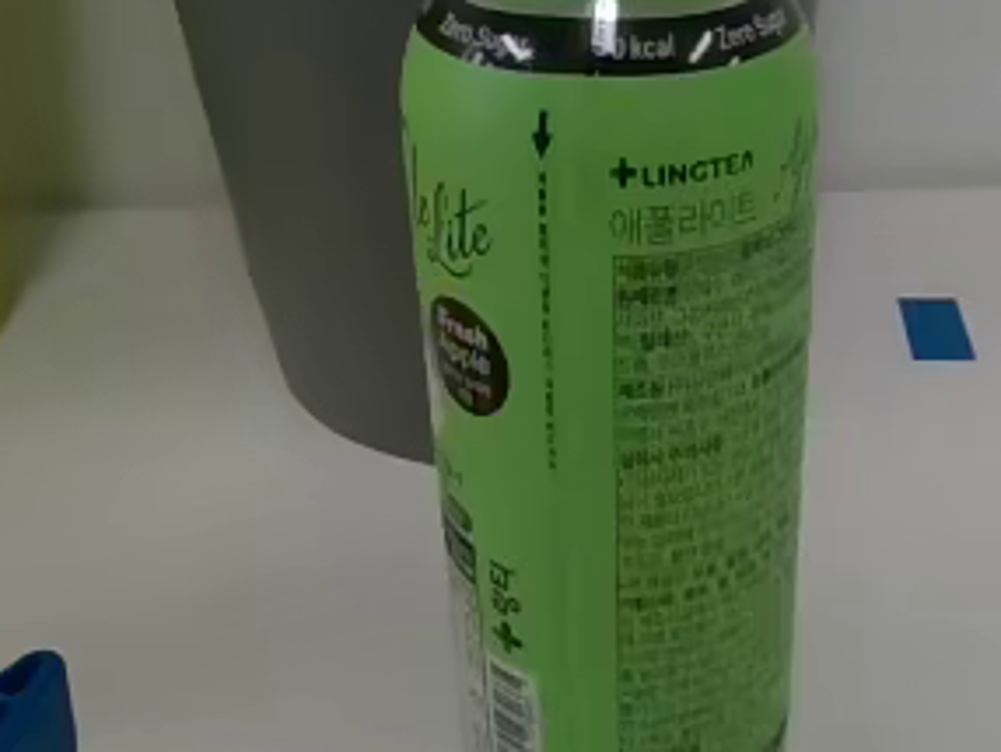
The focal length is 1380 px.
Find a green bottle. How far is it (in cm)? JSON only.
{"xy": [610, 148], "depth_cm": 18.0}
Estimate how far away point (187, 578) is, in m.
0.339
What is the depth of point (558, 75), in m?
0.179
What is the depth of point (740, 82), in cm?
18.2
